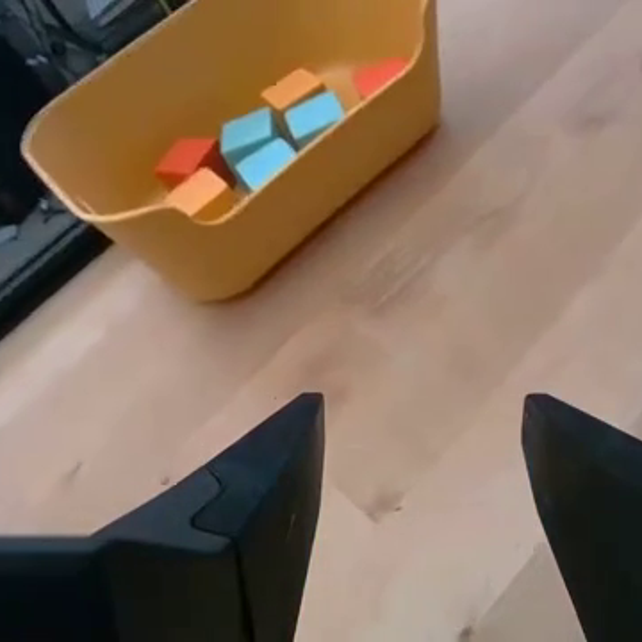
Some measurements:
How far sideways must you move the gripper to be aligned with the yellow tray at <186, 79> in inches? Round it. Leave out the unit. Positive means left.
=> 5
I'm trying to aim at the red block at <193, 152> — tell me the sideways and up/down shift. I need it in inches. Round it. Leave out the unit. Use signs: + is left and down.
=> (4, -1)
Does the robot need to move its hand up or down, as its camera sees things, to point at the yellow tray?
=> up
What is the depth gap between the gripper fingertips and the red block at <193, 152>, along the approach direction only in inches? Round it. Leave out the unit.
=> 10
How much more forward travel do the fingers need to be level with the yellow tray in inches? Round it. Leave out the unit.
=> 11
